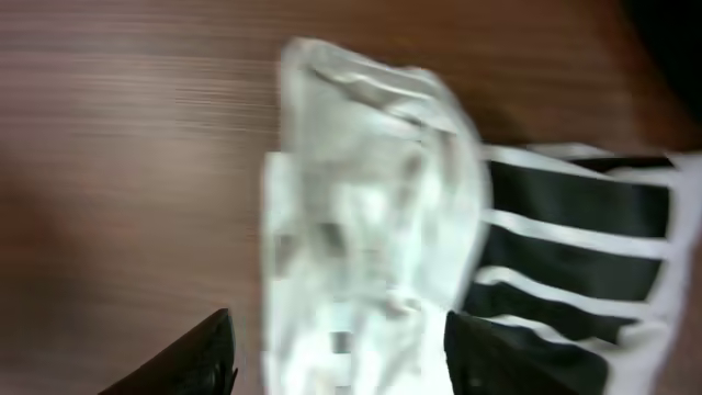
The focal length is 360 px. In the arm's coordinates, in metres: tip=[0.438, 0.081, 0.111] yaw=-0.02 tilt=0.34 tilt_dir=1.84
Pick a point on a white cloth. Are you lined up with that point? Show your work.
White cloth: pixel (373, 219)
Spot straight below the gripper: (367, 238)
Gap right in the picture: about 0.003 m
Gap up in the picture: about 0.010 m
Picture right, in the arm's axes = (cos(yaw), sin(yaw)) = (cos(-0.02), sin(-0.02)) = (1.000, -0.020)
Picture up, in the arm's axes = (-sin(yaw), cos(yaw)) = (0.020, 1.000)
Move = gap right * picture right + gap up * picture up = 0.003 * (1.000, -0.020) + 0.010 * (0.020, 1.000) = (0.003, 0.010) m
Goal = tip + move = (0.438, 0.081) + (0.003, 0.010) = (0.441, 0.091) m
Distance to move = sqrt(0.003^2 + 0.010^2) = 0.010 m
Lined up (within 0.02 m)? 0.010 < 0.02, so yes
